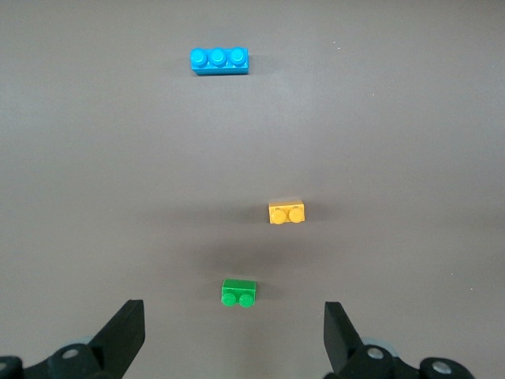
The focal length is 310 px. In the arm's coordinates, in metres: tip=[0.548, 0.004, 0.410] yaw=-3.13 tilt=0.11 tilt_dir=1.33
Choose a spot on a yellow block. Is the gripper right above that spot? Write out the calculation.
Yellow block: at (289, 211)
Where the gripper would land: (255, 183)
Error right in the image ≈ 0.061 m
Error up in the image ≈ -0.042 m
Image right, in the arm's axes = (cos(yaw), sin(yaw)) = (cos(-3.13), sin(-3.13)) = (-1.000, -0.012)
Image up, in the arm's axes = (-sin(yaw), cos(yaw)) = (0.012, -1.000)
Move = error right × image right + error up × image up = 0.061 × (-1.000, -0.012) + (-0.042) × (0.012, -1.000) = (-0.062, 0.041) m
Target = tip + move = (0.548, 0.004) + (-0.062, 0.041) = (0.486, 0.045) m
Length of the move = √((-0.062)² + 0.041²) = 0.074 m
Lined up (within 0.02 m)? 0.074 ≥ 0.02, so no
